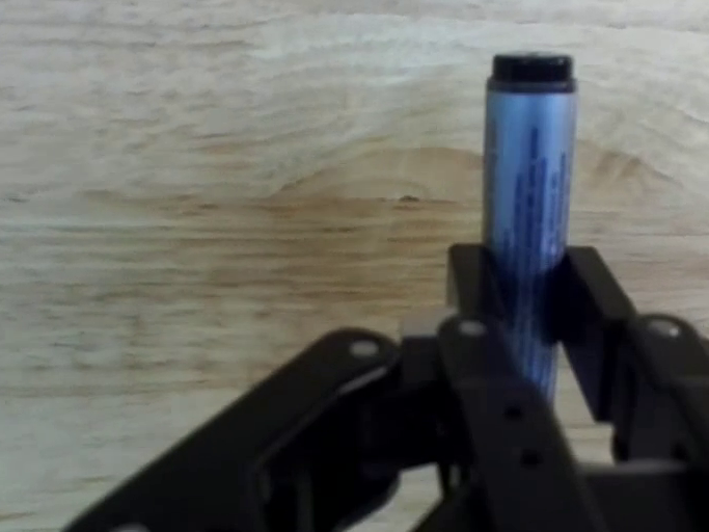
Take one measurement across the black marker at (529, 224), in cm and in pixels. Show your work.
Physical size: about 1.8 cm
Edges: (482, 222), (567, 226)
Size in pixels = sqrt((567 - 482)^2 + (226 - 222)^2) = 85 px
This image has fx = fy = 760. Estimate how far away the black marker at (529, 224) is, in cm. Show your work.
Distance from the camera = focal length * physical size / size in pixels = 760 * 1.8 / 85 = 16.1 cm
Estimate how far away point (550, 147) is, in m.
0.154
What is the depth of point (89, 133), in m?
0.205
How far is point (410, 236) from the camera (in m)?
0.220
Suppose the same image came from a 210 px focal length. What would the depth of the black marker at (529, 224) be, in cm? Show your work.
Distance from the camera = focal length * physical size / size in pixels = 210 * 1.8 / 85 = 4.4 cm
